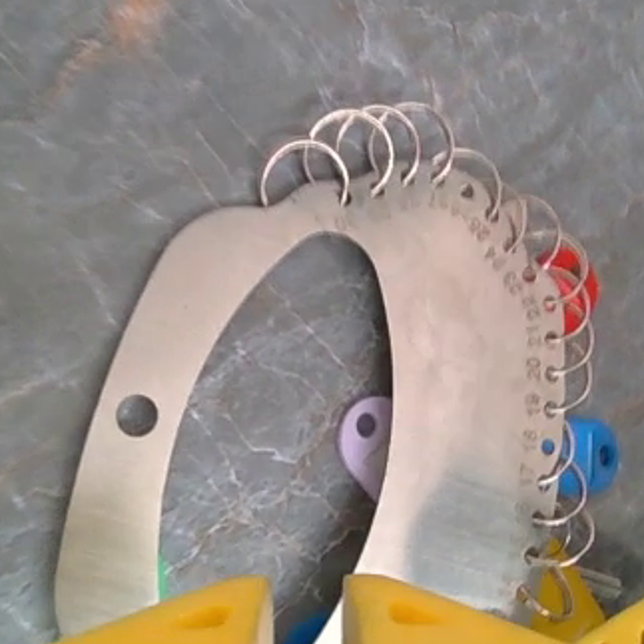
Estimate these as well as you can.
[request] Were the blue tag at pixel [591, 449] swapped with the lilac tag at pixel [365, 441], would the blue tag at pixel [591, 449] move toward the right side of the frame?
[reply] no
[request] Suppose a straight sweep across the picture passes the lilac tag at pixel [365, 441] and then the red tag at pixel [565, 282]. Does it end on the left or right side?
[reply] right
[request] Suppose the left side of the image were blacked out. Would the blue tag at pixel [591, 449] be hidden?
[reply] no
